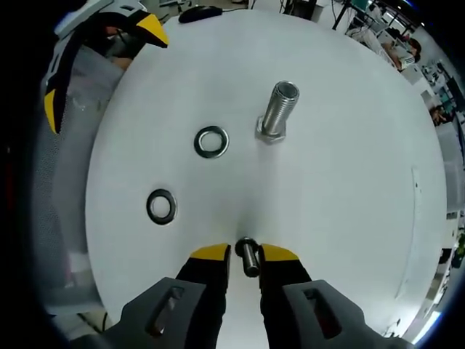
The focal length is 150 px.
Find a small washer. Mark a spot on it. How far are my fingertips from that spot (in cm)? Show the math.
Where the fingertips would meet: pixel (242, 248), depth: about 12.5 cm
Small washer: pixel (215, 130), depth: about 15.2 cm
Ahead = object depth - fingertip depth = 15.2 - 12.5 = 2.7 cm
Right of the fingertips: about -2.7 cm
Down from the fingertips: about -11.0 cm
Distance = sqrt(ahead^2 + right^2 + down^2) = sqrt(2.7^2 + (-2.7)^2 + (-11.0)^2) = 11.6 cm
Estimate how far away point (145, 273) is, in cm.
12.6
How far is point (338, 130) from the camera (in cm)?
15.7
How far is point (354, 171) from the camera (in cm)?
14.8
